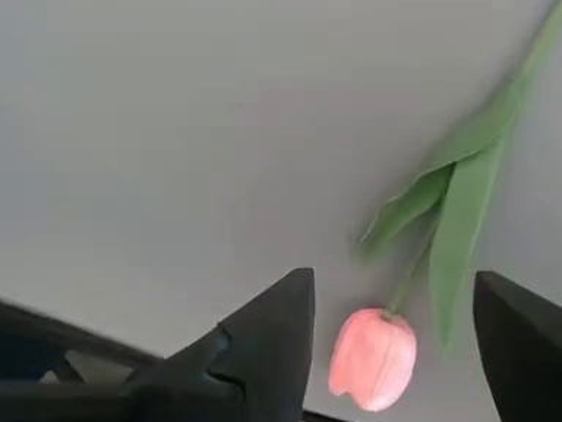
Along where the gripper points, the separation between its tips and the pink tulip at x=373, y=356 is 7.5 cm.
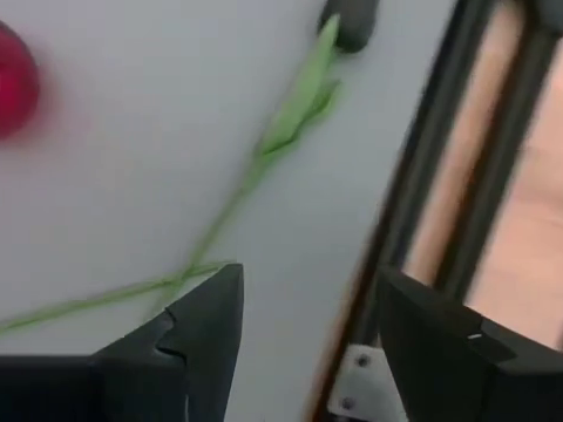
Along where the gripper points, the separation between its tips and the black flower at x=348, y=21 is 15.4 cm.
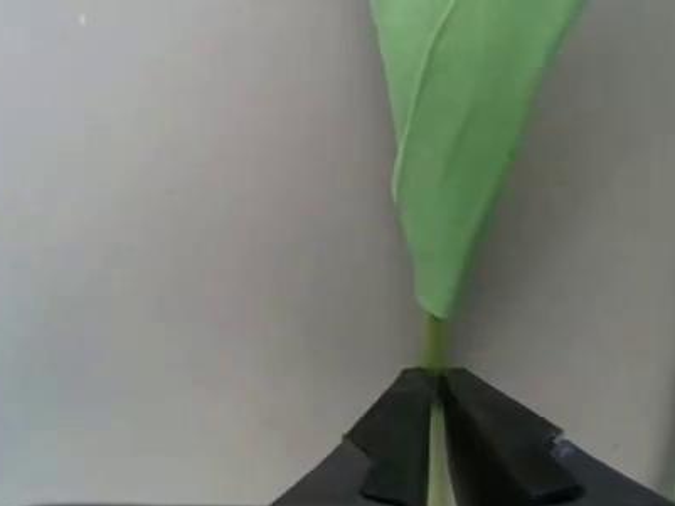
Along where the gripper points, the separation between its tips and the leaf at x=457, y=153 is 0.5 cm.
